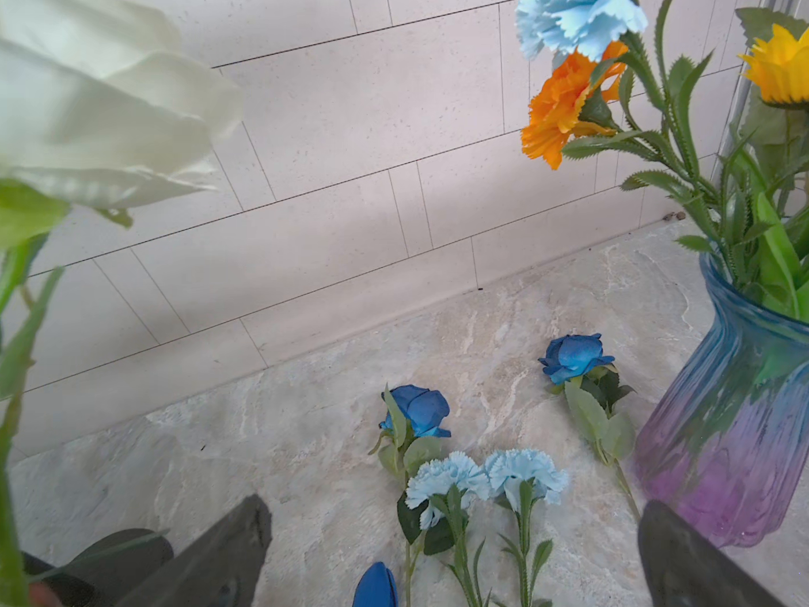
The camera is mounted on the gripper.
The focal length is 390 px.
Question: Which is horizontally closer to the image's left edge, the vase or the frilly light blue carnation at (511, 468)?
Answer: the frilly light blue carnation

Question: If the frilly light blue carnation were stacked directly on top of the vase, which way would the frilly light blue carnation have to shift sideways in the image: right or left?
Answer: right

